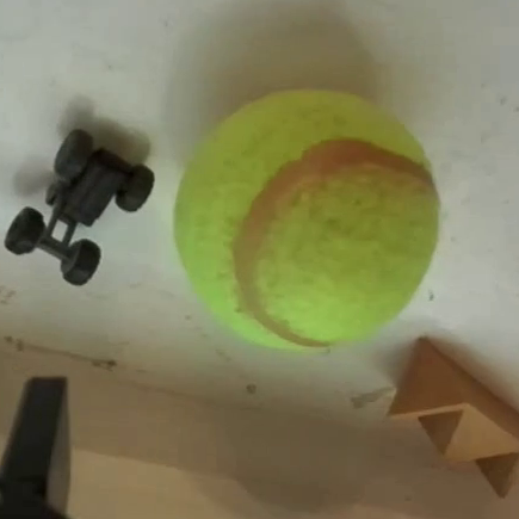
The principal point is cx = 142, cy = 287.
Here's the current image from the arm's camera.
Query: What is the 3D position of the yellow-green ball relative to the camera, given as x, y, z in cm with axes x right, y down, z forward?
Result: 3.5, -1.8, 18.4
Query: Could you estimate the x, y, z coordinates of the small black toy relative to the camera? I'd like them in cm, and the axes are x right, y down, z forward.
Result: -1.2, -2.8, 22.7
